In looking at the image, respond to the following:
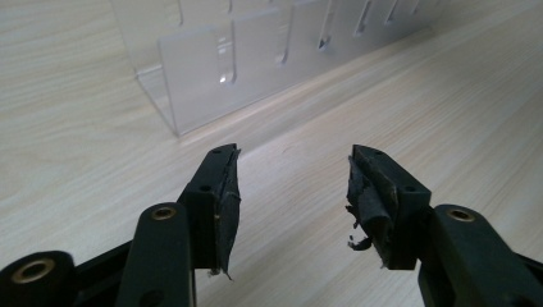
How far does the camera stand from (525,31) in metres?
0.326

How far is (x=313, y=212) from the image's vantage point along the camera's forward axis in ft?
0.516

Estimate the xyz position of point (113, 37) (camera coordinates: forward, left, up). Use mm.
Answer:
(218, 125, 92)

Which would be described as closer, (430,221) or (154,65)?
(430,221)

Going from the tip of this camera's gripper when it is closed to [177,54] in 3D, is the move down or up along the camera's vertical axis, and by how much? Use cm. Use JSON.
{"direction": "up", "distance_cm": 5.3}

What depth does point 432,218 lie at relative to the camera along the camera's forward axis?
0.070 m

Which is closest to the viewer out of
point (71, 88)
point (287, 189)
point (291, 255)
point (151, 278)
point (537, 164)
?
point (151, 278)

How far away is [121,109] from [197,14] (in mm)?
83

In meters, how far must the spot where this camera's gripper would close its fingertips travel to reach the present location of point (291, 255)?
0.053

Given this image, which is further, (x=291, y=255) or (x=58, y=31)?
(x=58, y=31)

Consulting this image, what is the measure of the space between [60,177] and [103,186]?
23 mm

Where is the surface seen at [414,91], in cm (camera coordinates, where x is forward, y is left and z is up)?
(23.2, -12.0, 5.2)

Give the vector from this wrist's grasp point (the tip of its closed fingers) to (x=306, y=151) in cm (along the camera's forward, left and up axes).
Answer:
(6.7, -1.3, 0.9)

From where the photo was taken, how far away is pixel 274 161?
6.81 inches

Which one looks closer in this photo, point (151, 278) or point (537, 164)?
point (151, 278)

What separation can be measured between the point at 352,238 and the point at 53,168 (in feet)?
0.553

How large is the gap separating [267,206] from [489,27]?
349 mm

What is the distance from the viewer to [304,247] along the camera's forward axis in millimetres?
145

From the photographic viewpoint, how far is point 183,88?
0.144m

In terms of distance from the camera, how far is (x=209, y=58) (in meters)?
0.140

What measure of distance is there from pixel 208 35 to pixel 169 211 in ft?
0.297

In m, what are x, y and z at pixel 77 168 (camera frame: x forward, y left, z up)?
(0.153, 0.108, -0.008)

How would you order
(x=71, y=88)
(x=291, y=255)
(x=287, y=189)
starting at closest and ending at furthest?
(x=291, y=255) → (x=287, y=189) → (x=71, y=88)

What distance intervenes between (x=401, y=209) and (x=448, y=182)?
0.139 meters

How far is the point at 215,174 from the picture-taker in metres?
0.086

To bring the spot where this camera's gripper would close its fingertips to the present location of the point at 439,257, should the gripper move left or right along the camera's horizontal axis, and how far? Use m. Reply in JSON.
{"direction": "right", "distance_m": 0.029}

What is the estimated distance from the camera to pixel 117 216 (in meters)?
0.141
